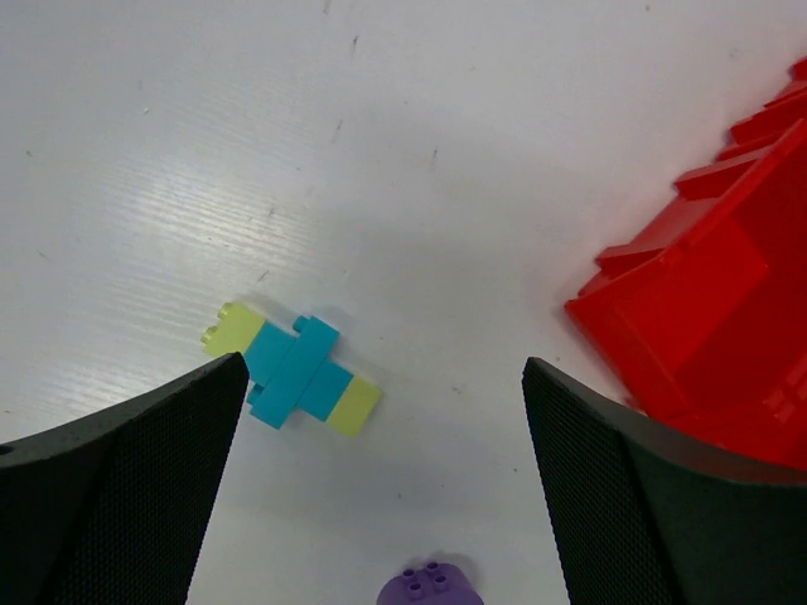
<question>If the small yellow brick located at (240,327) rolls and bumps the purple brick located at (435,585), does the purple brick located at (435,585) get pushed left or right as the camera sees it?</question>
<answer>Right</answer>
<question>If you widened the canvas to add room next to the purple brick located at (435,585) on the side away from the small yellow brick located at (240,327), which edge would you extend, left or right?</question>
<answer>Right</answer>
